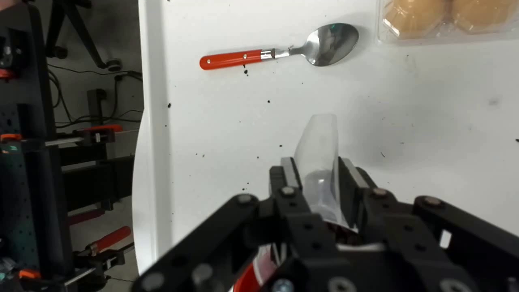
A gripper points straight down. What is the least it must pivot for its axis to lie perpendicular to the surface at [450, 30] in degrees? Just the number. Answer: 82
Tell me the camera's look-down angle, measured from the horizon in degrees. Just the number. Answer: 64
